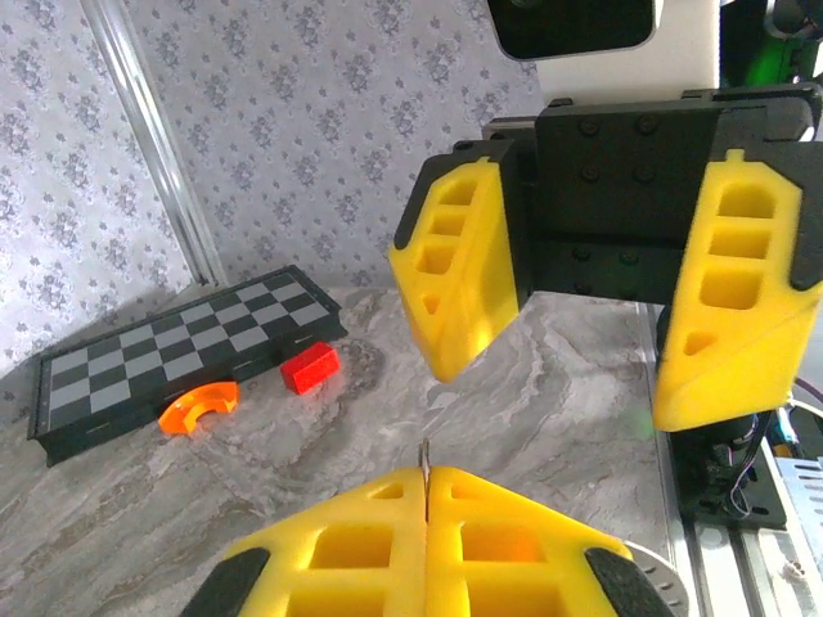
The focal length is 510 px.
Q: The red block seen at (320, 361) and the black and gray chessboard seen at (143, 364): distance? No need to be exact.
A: 22 centimeters
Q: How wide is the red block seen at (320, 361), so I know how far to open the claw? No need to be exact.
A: 4 centimeters
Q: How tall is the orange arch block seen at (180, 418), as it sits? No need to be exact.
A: 2 centimeters
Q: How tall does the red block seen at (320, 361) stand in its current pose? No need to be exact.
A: 3 centimeters
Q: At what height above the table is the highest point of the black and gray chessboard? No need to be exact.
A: 4 centimeters
